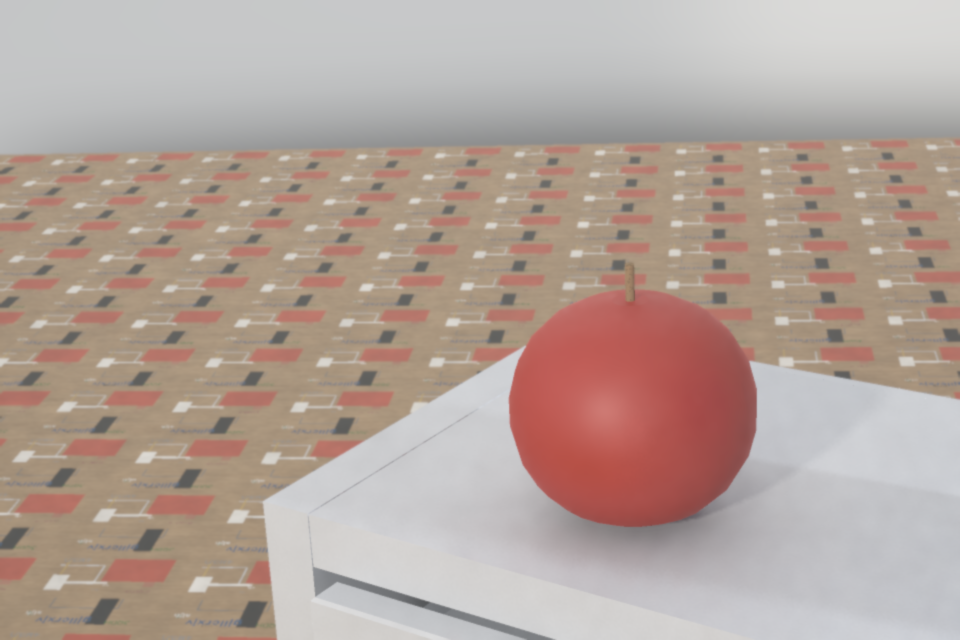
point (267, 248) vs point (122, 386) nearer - Point (122, 386).
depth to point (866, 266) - 3.9 meters.
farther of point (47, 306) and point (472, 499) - Point (47, 306).
